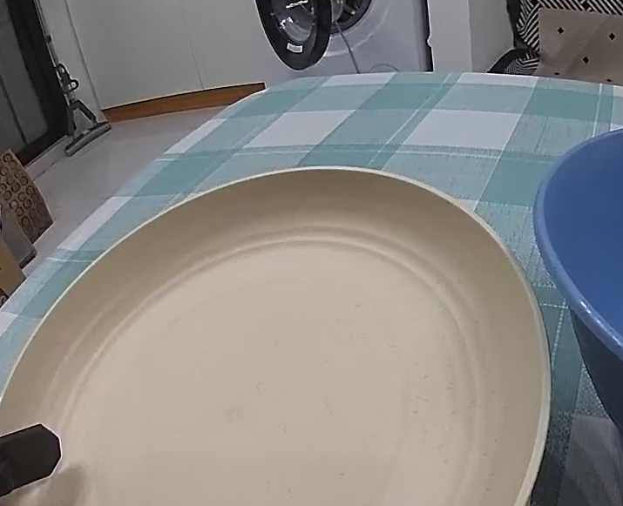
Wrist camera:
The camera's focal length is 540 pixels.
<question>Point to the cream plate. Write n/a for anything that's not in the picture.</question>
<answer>258,407</answer>
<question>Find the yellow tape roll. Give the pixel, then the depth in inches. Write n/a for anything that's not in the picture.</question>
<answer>n/a</answer>
